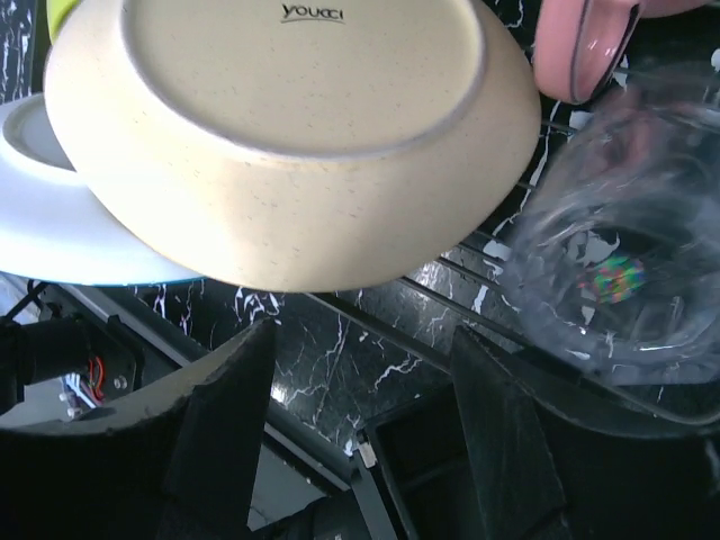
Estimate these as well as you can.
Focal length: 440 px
remaining stroke from the fingertips to the white plate at (61, 236)	0.024 meters.
L/R of the white plate at (61, 236) w.r.t. gripper	Left.
claw tip to the speckled peach plate at (286, 146) distance	0.065 meters.
depth at the pink mug at (581, 34)	0.166 meters.
the pink mug at (581, 34) left or right of hand	Right.
